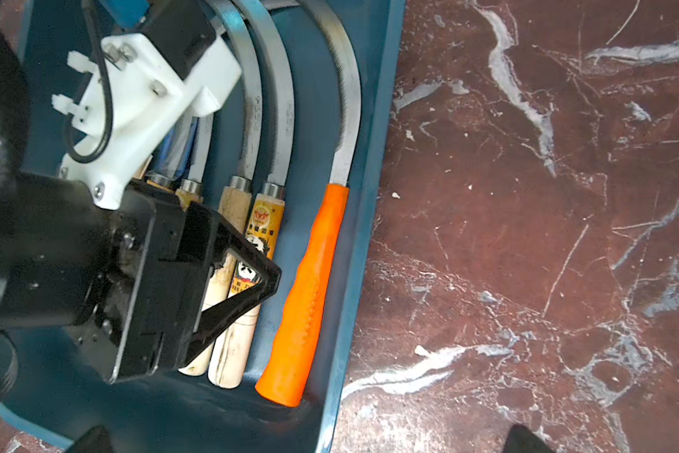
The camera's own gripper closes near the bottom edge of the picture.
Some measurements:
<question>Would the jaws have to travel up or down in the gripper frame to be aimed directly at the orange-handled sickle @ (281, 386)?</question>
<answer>down</answer>
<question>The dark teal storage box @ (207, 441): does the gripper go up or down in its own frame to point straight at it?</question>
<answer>down</answer>
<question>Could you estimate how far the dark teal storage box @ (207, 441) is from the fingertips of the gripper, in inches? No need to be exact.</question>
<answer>8</answer>
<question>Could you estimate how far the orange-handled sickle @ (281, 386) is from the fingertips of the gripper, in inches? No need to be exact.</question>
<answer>7</answer>
